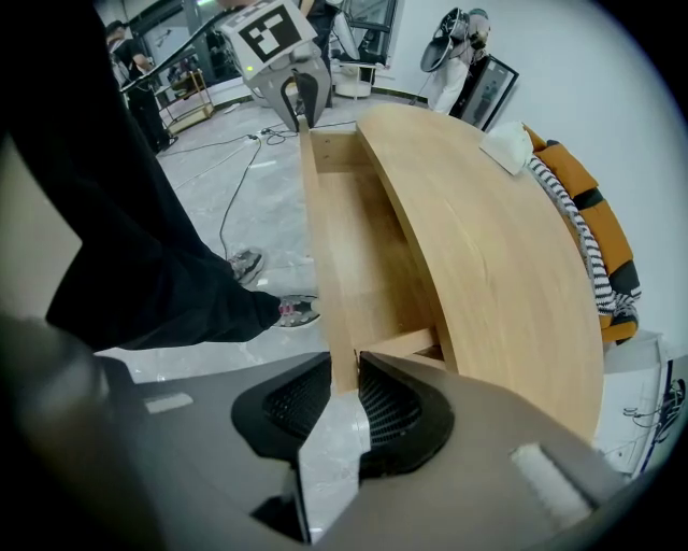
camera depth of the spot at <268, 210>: 66 cm
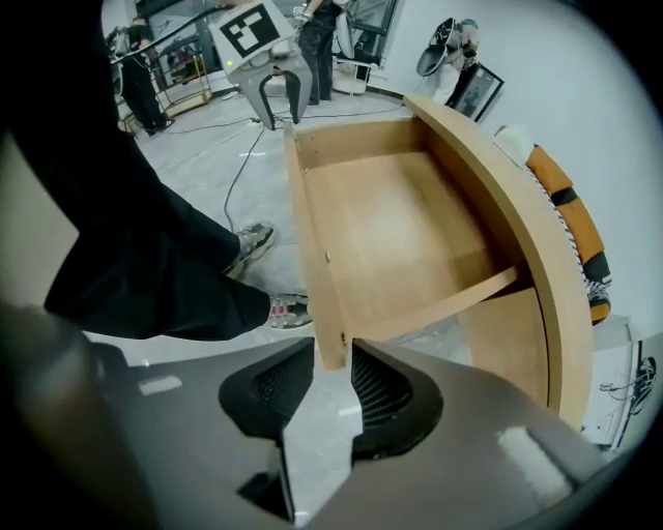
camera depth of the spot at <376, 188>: 25 cm
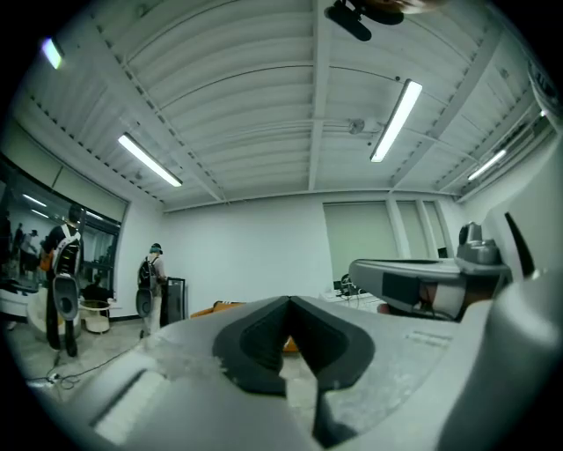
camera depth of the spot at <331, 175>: 220 cm
